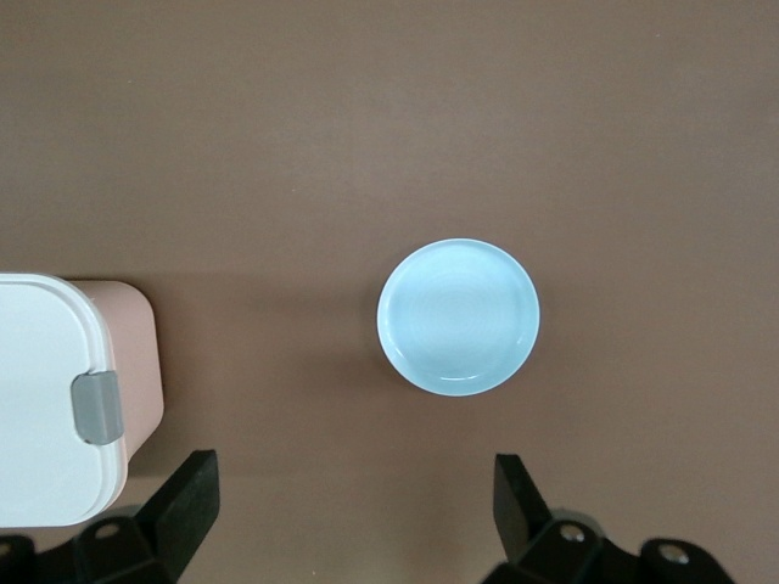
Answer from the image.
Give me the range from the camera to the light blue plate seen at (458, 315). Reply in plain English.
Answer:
Looking through the camera, the light blue plate seen at (458, 315) is about 21.8 in away.
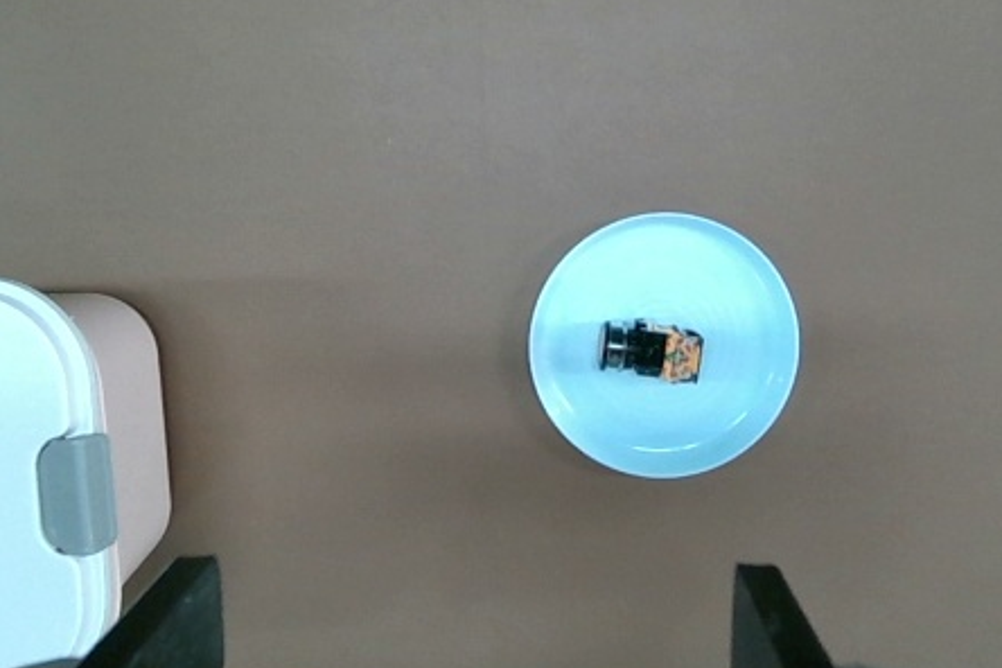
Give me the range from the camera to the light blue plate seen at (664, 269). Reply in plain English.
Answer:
Looking through the camera, the light blue plate seen at (664, 269) is about 24.0 in away.
